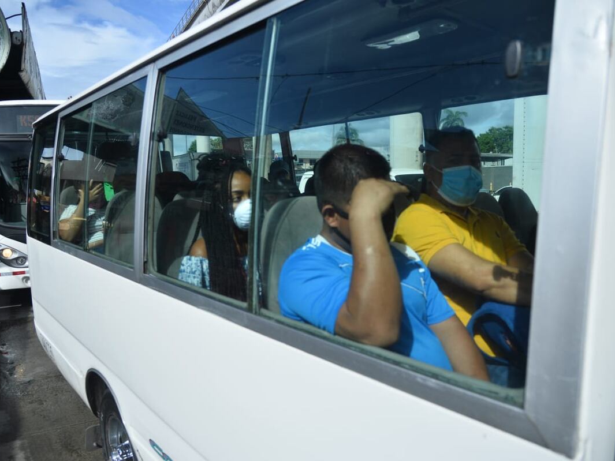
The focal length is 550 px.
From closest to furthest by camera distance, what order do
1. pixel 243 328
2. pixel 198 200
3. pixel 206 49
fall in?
pixel 243 328, pixel 206 49, pixel 198 200

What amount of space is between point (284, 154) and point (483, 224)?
93 centimetres

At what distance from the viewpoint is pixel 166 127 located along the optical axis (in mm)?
2335

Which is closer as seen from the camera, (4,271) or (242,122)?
(242,122)

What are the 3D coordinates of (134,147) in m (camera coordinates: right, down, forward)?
(-0.79, -0.38, 2.49)

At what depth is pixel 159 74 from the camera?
7.44ft

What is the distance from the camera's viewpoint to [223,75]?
83.3 inches

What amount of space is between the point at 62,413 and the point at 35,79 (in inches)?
406

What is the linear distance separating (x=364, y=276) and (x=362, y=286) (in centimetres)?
3

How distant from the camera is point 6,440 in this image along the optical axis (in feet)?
12.8

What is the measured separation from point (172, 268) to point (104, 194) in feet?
3.32

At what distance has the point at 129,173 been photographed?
2.57 metres

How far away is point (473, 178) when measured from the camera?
90.1 inches

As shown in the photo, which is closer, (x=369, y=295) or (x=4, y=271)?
(x=369, y=295)

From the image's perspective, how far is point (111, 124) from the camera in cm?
287

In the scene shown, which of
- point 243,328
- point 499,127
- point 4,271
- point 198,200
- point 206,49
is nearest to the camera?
point 243,328

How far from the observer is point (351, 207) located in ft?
5.12

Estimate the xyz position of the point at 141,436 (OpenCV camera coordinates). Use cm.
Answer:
(-76, 94, 250)

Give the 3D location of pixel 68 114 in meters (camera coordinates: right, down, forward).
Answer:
(-1.57, -0.76, 3.60)

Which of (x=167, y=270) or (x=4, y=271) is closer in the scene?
(x=167, y=270)

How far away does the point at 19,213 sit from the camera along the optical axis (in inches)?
317

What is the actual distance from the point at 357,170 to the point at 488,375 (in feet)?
2.40

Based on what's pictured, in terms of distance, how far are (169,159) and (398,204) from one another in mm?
1066
